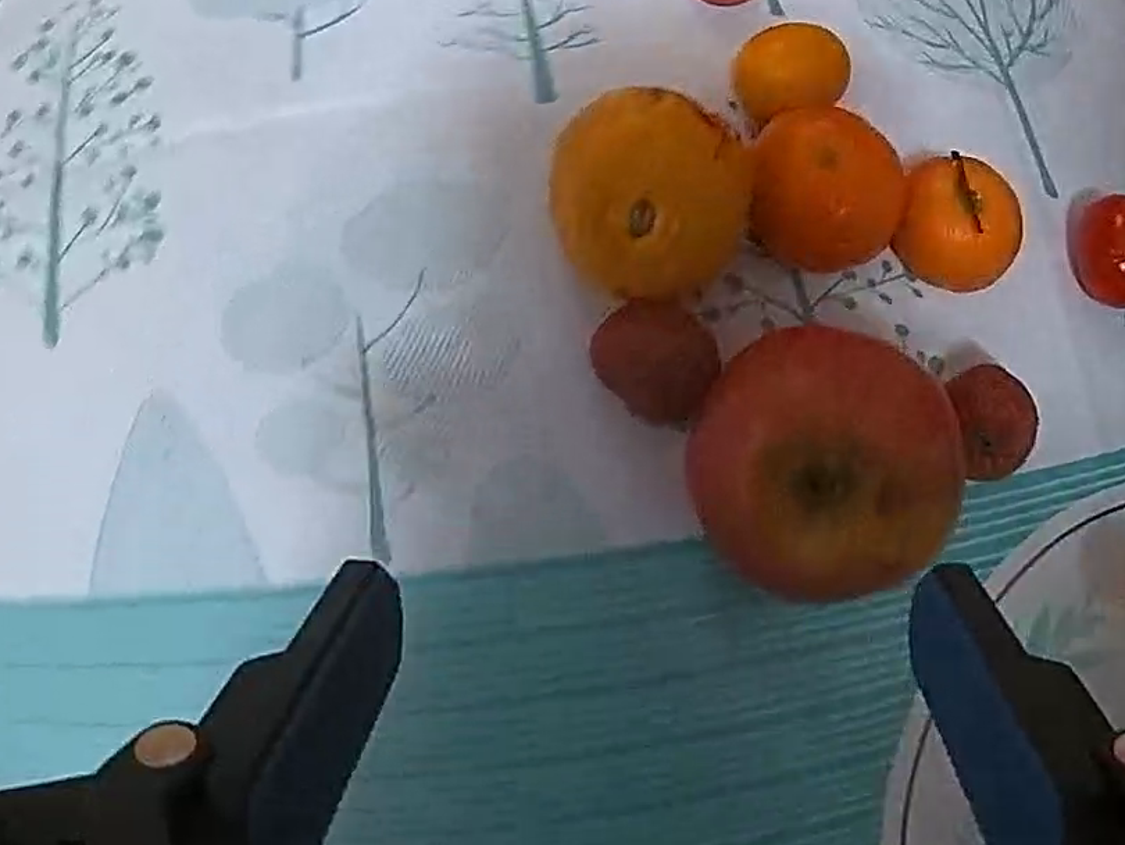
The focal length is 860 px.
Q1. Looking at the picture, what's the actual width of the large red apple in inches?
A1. 2.4

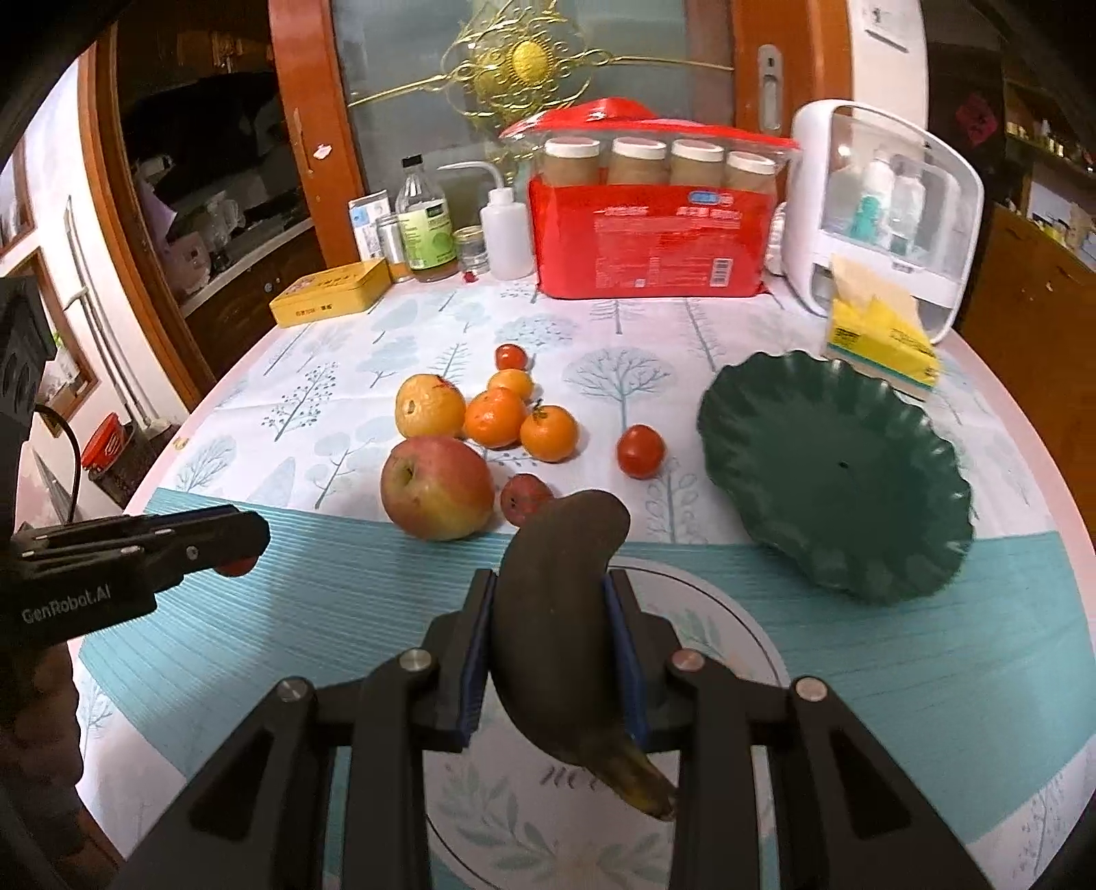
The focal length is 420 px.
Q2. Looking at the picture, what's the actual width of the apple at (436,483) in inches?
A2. 2.7

